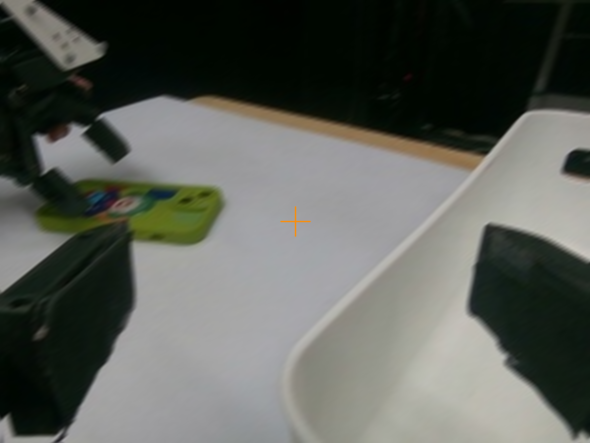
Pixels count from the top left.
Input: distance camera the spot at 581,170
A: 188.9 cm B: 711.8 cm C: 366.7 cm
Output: A
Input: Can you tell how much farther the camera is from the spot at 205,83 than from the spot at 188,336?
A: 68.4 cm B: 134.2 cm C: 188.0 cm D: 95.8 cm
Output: B
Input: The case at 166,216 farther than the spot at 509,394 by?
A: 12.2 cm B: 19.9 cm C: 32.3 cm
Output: A
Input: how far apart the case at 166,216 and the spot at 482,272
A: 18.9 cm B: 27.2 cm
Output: B
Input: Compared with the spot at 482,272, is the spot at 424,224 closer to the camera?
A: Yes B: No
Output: B
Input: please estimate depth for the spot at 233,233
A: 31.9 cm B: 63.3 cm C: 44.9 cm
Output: A
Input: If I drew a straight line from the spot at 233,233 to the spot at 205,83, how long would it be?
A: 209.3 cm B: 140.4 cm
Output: B
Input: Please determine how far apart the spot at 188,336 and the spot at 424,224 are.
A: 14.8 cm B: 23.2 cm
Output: A
